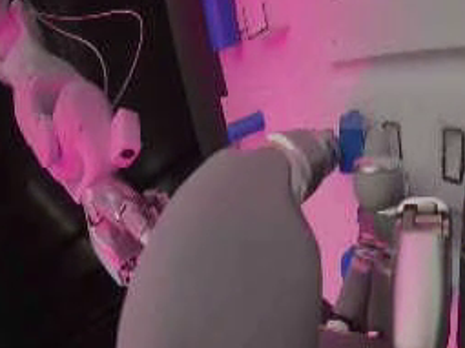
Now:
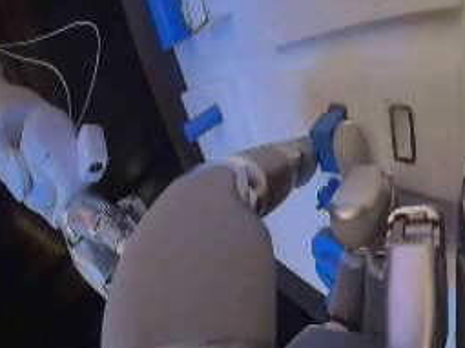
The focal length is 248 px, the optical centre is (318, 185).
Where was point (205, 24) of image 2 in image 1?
[262, 32]
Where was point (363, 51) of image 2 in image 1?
[421, 77]
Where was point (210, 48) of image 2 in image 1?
[260, 56]
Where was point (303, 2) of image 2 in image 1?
[369, 24]
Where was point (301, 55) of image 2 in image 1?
[359, 74]
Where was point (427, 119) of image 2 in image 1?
out of view
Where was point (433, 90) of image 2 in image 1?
out of view
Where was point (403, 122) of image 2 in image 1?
[455, 144]
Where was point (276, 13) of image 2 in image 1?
[339, 31]
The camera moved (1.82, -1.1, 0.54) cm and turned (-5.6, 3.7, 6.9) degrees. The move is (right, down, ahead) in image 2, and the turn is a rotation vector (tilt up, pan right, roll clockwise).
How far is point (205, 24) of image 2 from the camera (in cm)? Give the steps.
Match in image 1: (262, 32)
Lens distortion: too large to triangulate
Estimated depth ≈ 15.6 cm
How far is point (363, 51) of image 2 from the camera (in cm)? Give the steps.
Match in image 1: (421, 77)
Lens distortion: too large to triangulate
Estimated depth ≈ 10.9 cm
